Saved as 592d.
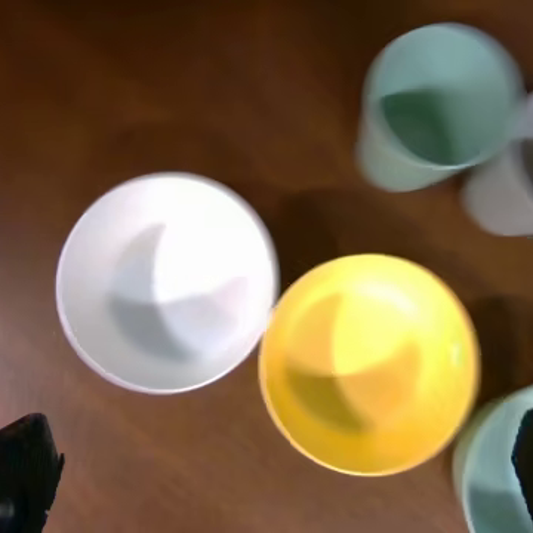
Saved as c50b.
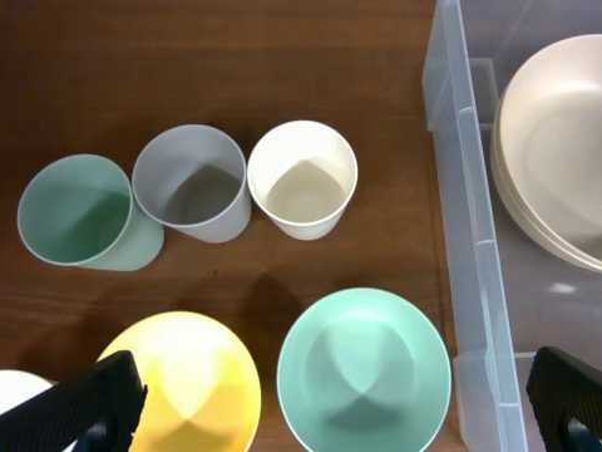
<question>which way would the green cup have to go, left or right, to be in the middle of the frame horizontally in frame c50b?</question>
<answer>right</answer>
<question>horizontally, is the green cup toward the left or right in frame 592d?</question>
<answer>right</answer>
